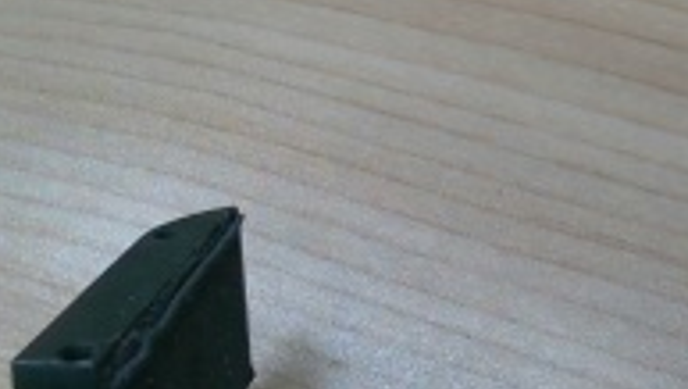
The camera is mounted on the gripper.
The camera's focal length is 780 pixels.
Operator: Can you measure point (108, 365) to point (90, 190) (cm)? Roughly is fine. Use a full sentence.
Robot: The vector from point (108, 365) to point (90, 190) has a length of 7 centimetres.
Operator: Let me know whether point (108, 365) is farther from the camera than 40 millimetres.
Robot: yes
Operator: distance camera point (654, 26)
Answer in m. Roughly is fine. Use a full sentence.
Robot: From the lens, point (654, 26) is about 0.13 metres away.
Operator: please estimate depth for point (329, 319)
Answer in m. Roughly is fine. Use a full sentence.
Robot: The camera sees point (329, 319) at a depth of 0.11 metres.
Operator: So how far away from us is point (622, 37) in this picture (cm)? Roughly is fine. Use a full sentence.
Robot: From the viewpoint of this photo, point (622, 37) is 13 centimetres away.
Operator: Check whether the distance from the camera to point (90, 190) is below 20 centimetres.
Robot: yes
